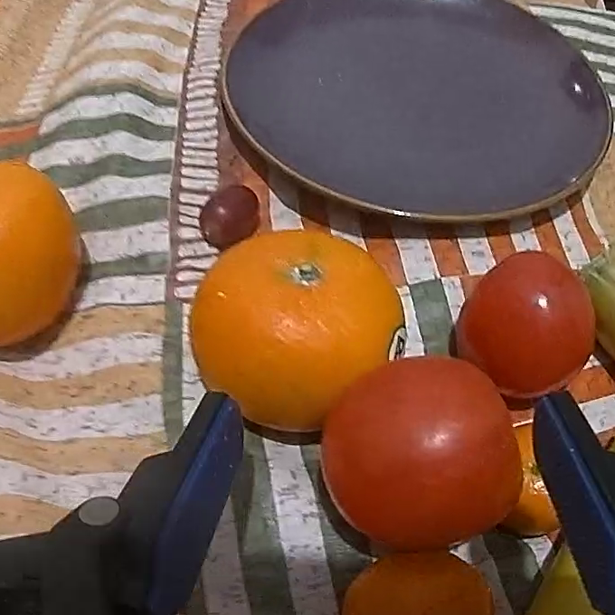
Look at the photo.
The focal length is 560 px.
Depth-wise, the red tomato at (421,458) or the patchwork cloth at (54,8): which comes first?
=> red tomato
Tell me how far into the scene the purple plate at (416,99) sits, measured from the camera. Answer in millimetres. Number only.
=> 267
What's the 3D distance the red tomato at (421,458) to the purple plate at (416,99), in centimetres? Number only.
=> 19.7
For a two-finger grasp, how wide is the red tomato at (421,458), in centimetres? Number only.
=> 4.5
